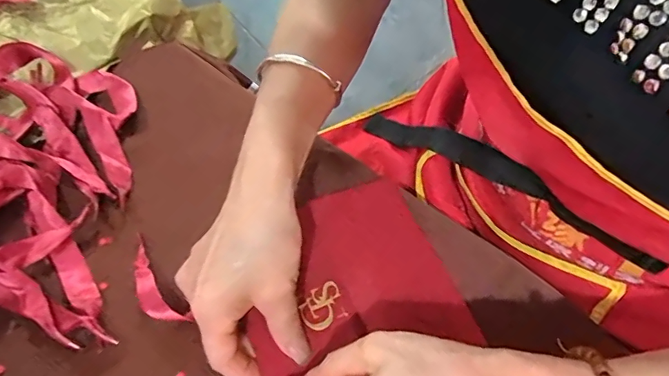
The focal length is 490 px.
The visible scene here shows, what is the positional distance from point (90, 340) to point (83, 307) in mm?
24

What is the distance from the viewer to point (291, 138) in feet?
0.930

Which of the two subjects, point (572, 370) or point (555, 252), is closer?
point (572, 370)

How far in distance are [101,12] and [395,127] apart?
31.3cm

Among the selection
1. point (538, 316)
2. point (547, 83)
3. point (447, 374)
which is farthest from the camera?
point (538, 316)

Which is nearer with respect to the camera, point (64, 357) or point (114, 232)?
point (64, 357)

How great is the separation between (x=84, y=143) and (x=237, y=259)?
0.212 meters

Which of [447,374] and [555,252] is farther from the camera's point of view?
[555,252]

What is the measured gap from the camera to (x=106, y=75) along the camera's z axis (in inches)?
16.27

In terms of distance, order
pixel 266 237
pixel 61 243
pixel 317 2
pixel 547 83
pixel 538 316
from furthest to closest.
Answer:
pixel 538 316 → pixel 61 243 → pixel 317 2 → pixel 266 237 → pixel 547 83

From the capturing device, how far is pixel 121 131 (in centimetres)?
38.8

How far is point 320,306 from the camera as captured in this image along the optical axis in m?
0.320

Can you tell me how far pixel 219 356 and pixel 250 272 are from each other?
52 mm

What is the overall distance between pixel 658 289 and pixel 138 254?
14.21 inches

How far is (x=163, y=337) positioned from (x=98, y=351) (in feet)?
0.145

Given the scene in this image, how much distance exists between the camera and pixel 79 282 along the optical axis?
1.102ft

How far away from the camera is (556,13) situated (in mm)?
193

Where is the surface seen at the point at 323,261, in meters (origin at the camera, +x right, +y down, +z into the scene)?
(-0.008, 0.050, 0.333)

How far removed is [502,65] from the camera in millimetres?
225

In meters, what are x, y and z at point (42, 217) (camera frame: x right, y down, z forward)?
(-0.226, 0.023, 0.366)

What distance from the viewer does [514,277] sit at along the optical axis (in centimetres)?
36.2

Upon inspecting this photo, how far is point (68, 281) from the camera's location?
335 mm

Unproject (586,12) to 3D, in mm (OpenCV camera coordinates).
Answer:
(95, -67, 188)
